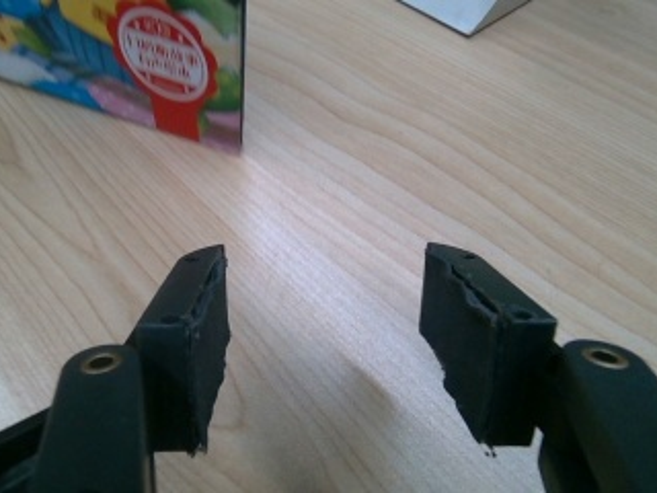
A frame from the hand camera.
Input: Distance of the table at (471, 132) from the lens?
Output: 189 millimeters
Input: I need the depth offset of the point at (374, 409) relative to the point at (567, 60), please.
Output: -110 millimeters
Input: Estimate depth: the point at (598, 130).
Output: 201 millimeters
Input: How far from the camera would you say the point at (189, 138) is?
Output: 164 millimeters
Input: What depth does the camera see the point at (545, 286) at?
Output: 151 millimeters
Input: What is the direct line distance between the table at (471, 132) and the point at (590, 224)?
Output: 57 millimeters
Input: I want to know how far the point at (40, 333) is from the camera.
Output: 117 millimeters
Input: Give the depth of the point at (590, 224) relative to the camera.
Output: 169 millimeters
